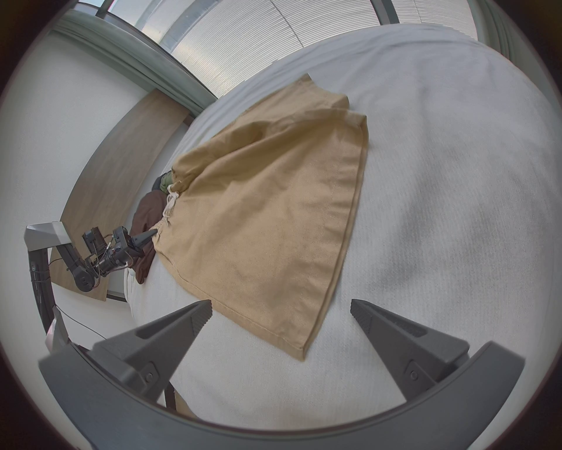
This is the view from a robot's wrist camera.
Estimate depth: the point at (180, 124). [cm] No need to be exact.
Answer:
The distance between the lens and the point at (180, 124) is 94 centimeters.
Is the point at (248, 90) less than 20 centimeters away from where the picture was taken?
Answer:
no
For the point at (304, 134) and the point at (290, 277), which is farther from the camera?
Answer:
Of the point at (304, 134) and the point at (290, 277), the camera is farther from the point at (304, 134).
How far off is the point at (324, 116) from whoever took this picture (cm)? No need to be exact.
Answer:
The distance between the lens and the point at (324, 116) is 14 centimeters.
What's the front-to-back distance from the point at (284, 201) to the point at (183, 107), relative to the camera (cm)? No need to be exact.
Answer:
The difference in camera distance, the point at (183, 107) minus the point at (284, 201), is 78 centimeters.
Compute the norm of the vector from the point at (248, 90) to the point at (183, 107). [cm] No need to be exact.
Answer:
The direct distance between the point at (248, 90) and the point at (183, 107) works out to 93 centimeters.
